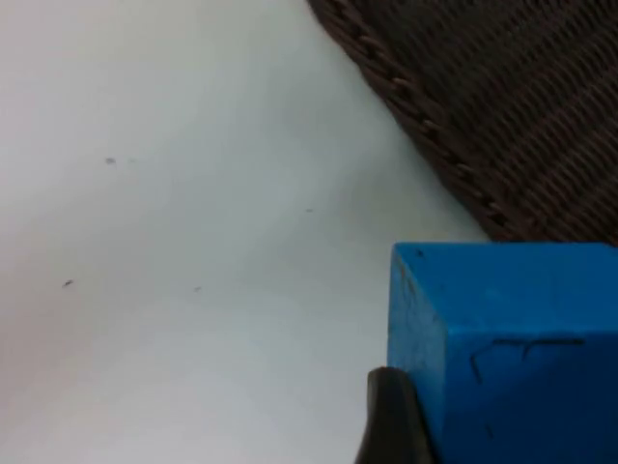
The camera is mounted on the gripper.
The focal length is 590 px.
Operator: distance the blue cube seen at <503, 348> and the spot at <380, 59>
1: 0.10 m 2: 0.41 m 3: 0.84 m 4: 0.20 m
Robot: 4: 0.20 m
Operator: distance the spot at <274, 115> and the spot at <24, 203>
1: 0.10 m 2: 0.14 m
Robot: 2: 0.14 m
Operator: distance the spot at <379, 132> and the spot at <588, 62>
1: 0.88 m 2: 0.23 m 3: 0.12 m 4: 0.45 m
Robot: 3: 0.12 m
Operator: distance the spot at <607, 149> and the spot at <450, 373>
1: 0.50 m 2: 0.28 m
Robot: 2: 0.28 m
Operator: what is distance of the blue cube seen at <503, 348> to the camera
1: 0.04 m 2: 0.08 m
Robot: 2: 0.08 m
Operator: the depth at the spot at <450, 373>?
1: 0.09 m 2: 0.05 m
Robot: 1: 0.09 m
